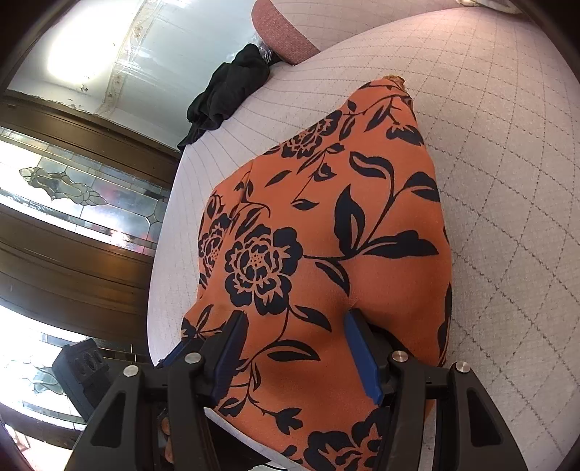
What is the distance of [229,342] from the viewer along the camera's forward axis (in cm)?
9.1

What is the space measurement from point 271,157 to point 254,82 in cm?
36.3

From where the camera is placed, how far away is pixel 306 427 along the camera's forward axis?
0.100 m

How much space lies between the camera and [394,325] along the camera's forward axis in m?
0.093

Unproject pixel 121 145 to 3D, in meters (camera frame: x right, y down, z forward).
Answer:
(-0.865, -0.548, 0.770)

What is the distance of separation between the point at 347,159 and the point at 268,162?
99 millimetres

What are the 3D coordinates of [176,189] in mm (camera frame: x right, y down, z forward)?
(-377, -210, 627)

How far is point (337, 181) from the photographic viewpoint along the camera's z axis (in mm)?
136

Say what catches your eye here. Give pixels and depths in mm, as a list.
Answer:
- garment [326, 217]: 135 mm

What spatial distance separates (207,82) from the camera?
2.320 ft

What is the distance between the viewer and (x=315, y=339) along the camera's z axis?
12.3 centimetres

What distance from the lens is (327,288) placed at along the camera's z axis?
12.7 centimetres

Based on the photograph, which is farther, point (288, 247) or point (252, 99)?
point (252, 99)

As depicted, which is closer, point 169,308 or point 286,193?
point 286,193

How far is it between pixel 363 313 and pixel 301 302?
0.139 ft

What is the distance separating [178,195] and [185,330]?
51.9 centimetres

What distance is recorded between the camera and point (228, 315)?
0.179m
